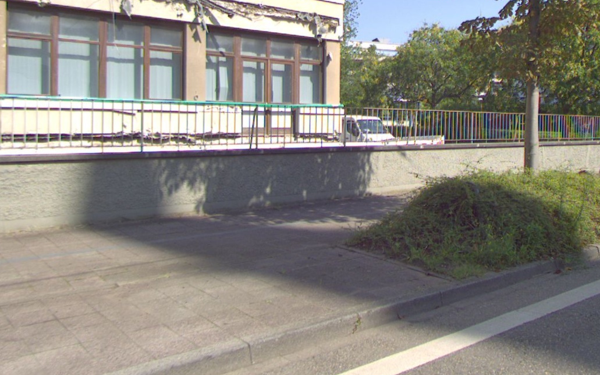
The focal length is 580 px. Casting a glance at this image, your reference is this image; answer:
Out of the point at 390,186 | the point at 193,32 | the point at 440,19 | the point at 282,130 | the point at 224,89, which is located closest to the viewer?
the point at 390,186

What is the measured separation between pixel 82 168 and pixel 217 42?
12.4 m

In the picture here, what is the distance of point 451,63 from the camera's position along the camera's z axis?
3353cm

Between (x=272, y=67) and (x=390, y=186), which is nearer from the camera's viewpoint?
(x=390, y=186)

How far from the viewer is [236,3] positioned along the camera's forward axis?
1933cm

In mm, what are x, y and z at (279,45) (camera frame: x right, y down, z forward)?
(-765, -5103, 21257)

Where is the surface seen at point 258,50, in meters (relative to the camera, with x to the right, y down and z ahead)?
(-1.49, -4.81, 20.76)

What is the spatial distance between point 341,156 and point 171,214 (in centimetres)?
347

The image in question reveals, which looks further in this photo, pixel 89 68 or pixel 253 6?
pixel 253 6

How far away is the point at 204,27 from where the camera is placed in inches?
731

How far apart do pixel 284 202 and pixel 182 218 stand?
6.97 ft

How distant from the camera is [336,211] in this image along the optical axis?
30.5 feet

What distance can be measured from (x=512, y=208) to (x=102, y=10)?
46.8 ft

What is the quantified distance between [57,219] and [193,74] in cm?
1139

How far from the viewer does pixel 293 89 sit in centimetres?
2137

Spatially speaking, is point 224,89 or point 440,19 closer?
point 224,89

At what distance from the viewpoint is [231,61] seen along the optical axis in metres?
20.0

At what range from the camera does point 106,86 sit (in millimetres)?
17478

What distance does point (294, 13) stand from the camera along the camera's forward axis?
67.8 ft

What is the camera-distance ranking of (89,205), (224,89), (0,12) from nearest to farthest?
(89,205) < (0,12) < (224,89)

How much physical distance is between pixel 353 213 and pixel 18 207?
470cm

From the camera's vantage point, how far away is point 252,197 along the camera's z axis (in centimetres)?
983

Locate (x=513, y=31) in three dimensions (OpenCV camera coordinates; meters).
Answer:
(3.07, -2.14, 7.95)
